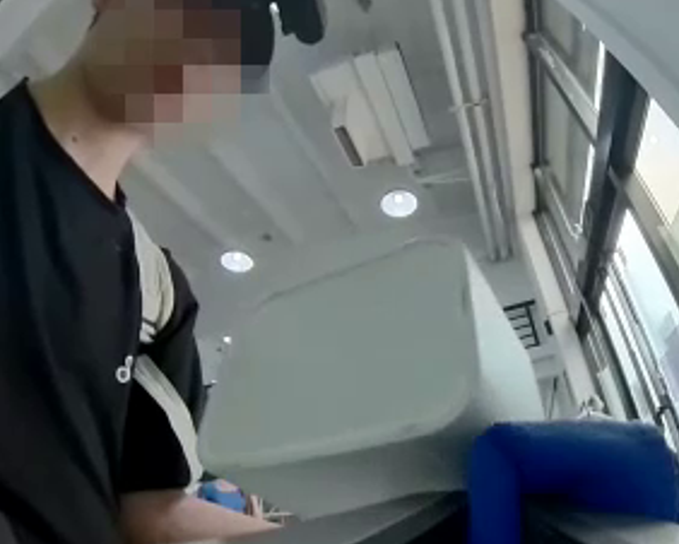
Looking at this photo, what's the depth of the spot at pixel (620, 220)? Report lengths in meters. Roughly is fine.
1.78 m
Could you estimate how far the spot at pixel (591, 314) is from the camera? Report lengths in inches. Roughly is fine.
108 in
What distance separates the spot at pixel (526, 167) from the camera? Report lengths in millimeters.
4042 mm
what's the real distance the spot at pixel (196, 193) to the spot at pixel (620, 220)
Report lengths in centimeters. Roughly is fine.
522 cm
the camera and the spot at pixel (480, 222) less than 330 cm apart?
no
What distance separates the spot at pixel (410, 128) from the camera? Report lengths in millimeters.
4482 mm
